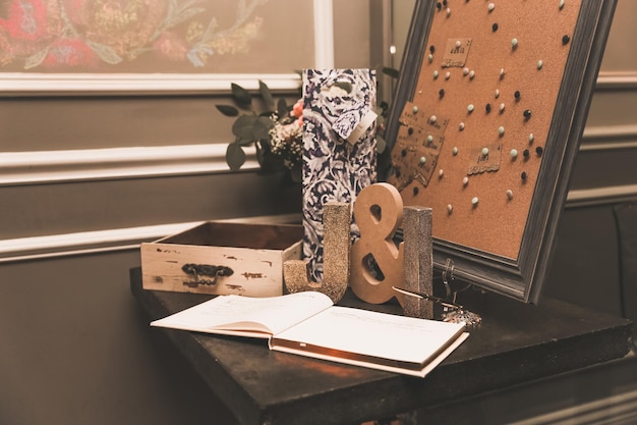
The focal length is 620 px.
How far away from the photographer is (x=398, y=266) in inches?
41.8

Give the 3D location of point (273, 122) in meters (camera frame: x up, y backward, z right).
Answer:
(0.21, -1.42, -0.10)

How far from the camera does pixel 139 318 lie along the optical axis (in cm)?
150

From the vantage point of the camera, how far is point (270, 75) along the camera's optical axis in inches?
62.7

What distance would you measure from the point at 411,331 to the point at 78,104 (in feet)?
3.14

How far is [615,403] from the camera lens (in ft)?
4.71

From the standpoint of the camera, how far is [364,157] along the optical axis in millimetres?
1240

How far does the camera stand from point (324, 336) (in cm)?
90

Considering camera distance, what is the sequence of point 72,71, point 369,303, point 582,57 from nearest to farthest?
point 582,57 < point 369,303 < point 72,71

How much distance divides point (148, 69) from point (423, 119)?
68 centimetres

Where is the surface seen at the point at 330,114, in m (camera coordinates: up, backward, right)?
(0.19, -1.21, 0.02)

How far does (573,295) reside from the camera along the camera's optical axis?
1535 mm

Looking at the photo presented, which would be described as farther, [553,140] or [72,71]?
[72,71]

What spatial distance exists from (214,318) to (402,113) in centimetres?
60

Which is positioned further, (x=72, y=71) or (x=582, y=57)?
(x=72, y=71)

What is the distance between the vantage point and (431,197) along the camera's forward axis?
121 centimetres

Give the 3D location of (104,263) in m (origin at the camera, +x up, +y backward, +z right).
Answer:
(-0.12, -1.46, -0.51)

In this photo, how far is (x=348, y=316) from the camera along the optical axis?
1002mm

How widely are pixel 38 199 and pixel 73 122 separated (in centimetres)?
19

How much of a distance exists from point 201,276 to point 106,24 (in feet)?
2.14

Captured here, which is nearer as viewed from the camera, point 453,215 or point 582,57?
point 582,57

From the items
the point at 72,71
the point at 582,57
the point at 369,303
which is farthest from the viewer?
the point at 72,71

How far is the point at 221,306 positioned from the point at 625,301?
2.94 feet
